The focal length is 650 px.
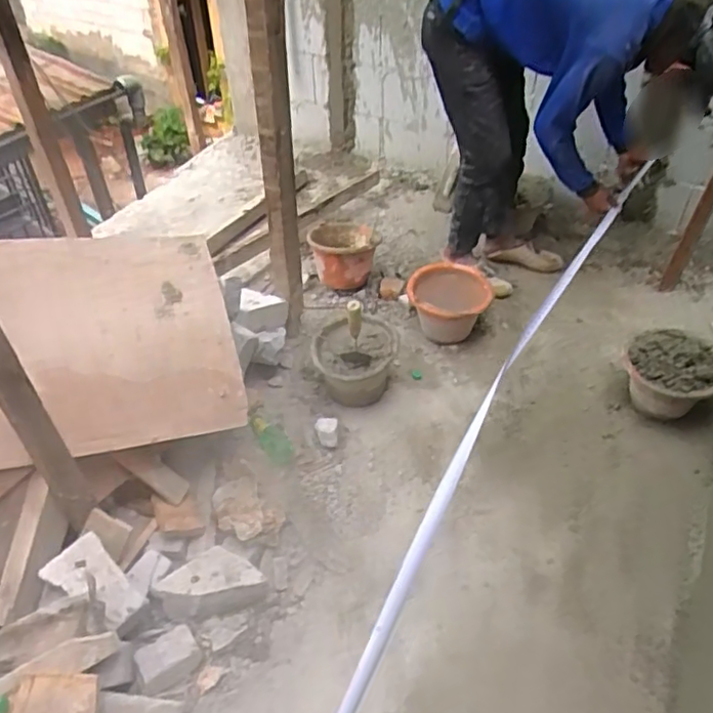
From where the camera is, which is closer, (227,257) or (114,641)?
(114,641)

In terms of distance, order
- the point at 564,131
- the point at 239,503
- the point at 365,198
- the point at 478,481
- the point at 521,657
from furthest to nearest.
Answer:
the point at 365,198
the point at 564,131
the point at 478,481
the point at 239,503
the point at 521,657

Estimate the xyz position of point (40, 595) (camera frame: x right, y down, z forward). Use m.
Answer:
(-0.632, 0.478, 1.299)

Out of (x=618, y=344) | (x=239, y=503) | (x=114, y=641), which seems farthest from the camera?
(x=618, y=344)

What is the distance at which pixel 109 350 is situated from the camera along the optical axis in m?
1.49

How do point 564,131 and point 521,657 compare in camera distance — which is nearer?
point 521,657

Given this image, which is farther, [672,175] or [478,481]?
[672,175]

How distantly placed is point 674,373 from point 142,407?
1353mm

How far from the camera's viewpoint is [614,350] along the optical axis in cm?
207.3

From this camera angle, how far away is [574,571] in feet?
4.92

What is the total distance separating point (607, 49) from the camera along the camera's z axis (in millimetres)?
1655

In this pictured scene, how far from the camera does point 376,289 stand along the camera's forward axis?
2.30 m

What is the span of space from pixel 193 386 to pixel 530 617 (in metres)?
0.93

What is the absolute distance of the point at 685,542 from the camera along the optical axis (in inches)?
60.97

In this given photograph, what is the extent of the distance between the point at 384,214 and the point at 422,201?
0.26 meters

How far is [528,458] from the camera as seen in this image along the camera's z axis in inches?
68.89

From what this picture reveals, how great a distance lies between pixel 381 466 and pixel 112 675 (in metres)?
0.78

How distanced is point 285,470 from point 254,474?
8.7cm

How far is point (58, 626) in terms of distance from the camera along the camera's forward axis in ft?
4.15

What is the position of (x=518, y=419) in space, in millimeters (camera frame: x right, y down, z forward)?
(459, 178, 1836)

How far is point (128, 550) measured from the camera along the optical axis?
4.941ft

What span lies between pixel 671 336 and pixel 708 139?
2.988 ft

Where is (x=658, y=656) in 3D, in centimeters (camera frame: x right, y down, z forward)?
(63.4, 63.0, 136.5)
